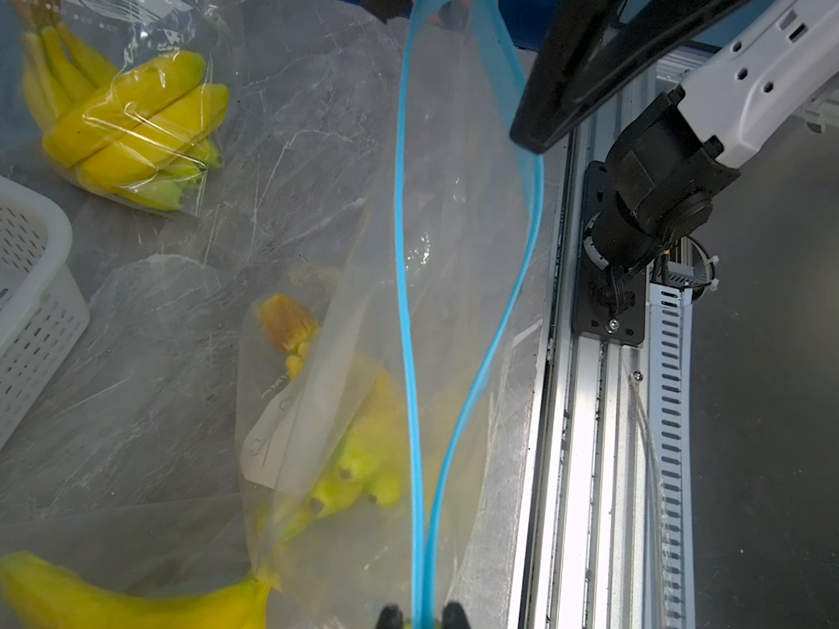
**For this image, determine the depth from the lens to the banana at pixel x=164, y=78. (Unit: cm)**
36.9 cm

